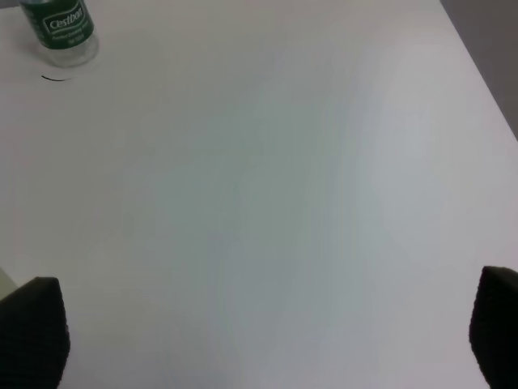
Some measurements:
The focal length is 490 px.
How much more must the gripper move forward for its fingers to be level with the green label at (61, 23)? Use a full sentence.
Looking down the gripper's axis, the fingertips are behind the green label at (61, 23) by 38.3 cm.
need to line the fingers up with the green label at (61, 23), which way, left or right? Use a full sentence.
With the gripper as reference, the green label at (61, 23) sits to the left.
